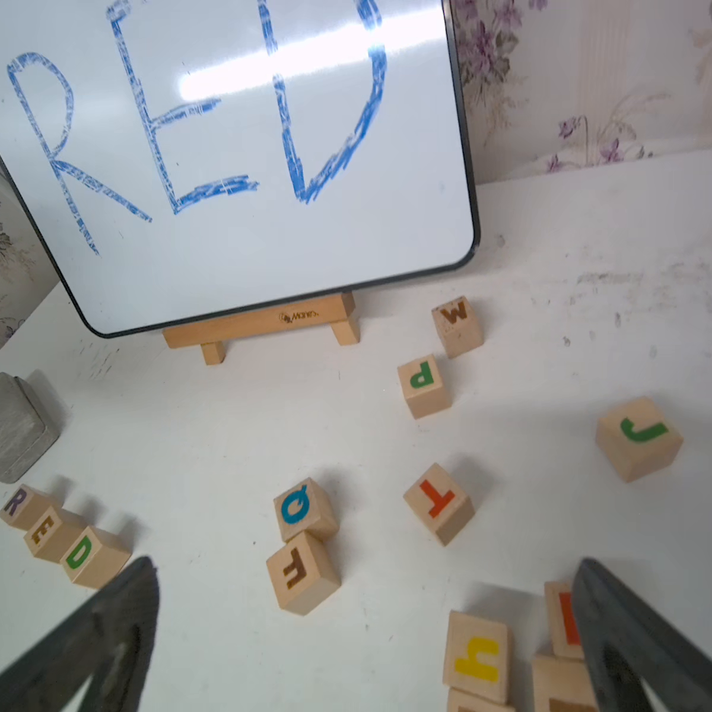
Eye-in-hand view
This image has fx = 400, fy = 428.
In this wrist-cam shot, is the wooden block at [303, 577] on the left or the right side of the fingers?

left

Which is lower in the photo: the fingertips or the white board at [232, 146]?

the fingertips

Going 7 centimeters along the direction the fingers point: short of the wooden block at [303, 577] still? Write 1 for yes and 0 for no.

1

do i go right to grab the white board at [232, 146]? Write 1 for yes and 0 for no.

0

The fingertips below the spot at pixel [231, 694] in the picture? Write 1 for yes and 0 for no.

0

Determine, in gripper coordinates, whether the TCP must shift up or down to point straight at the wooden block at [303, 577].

down

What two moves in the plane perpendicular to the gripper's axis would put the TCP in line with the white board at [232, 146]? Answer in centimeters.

left by 10.6 centimeters, then up by 8.4 centimeters

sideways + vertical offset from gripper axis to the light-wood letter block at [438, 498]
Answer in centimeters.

right by 4.2 centimeters, then down by 8.9 centimeters

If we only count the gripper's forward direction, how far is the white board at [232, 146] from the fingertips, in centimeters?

28.2 centimeters

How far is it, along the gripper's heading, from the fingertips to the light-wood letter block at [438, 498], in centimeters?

11.4 centimeters

